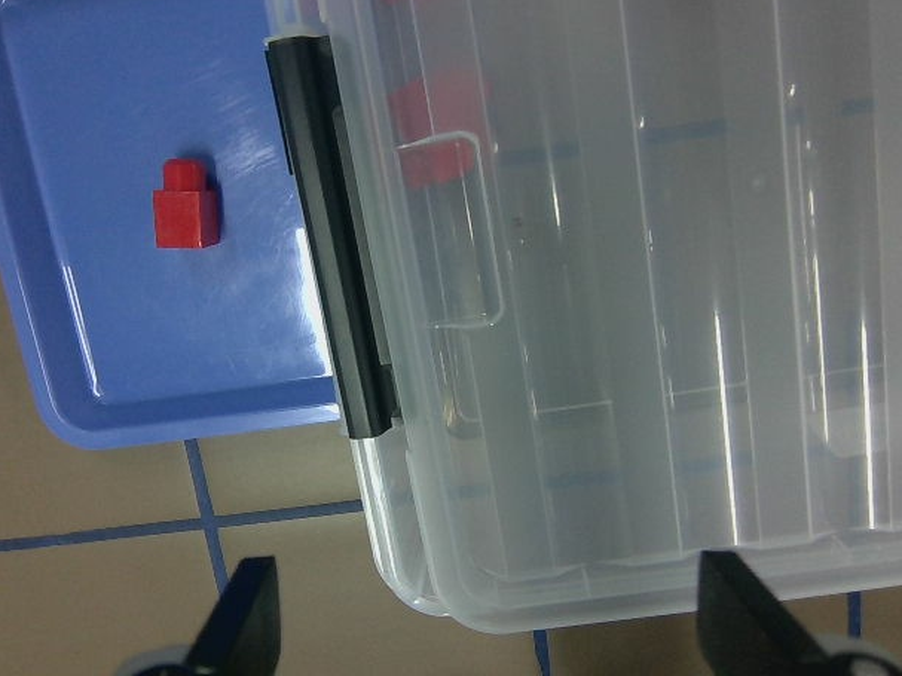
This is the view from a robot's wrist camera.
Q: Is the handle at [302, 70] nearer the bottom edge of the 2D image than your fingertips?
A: No.
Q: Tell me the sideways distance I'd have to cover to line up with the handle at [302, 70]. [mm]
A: 65 mm left.
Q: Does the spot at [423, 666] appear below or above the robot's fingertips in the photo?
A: In the photo, the spot at [423, 666] is below the robot's fingertips.
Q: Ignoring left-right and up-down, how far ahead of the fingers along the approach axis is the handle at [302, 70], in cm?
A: 13.7 cm ahead.
